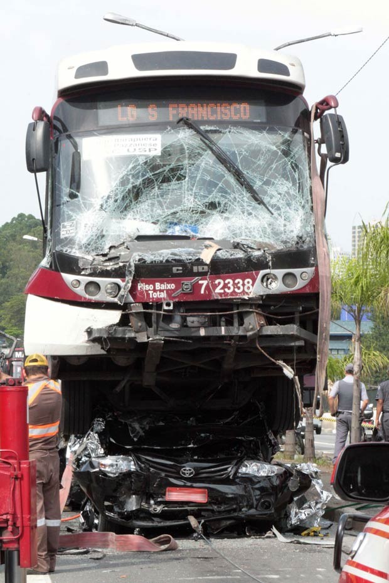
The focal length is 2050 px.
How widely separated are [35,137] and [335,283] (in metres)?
17.9

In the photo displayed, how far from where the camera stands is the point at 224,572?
611 inches

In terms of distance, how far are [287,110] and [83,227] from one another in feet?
7.69

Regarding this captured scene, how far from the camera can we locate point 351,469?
248 inches

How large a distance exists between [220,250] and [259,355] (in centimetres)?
158

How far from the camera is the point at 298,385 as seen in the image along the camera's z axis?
1914cm

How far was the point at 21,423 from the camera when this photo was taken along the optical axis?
8.82 metres

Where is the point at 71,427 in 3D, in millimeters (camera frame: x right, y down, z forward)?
(-1256, 1390, 20922)

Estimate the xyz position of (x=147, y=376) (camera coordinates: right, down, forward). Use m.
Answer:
(-0.44, 0.80, 19.27)

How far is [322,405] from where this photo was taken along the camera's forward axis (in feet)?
67.5

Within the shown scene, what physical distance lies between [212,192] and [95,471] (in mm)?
3001

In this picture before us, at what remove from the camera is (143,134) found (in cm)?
1867

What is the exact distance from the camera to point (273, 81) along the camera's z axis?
62.3ft

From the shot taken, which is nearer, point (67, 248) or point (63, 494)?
point (67, 248)

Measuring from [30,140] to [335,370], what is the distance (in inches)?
1075

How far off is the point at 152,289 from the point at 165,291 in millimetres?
114

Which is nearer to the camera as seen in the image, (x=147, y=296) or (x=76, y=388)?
(x=147, y=296)

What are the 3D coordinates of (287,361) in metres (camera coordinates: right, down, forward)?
(0.86, 0.65, 19.06)

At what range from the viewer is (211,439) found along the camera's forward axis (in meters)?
20.9

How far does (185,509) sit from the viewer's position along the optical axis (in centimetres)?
1948
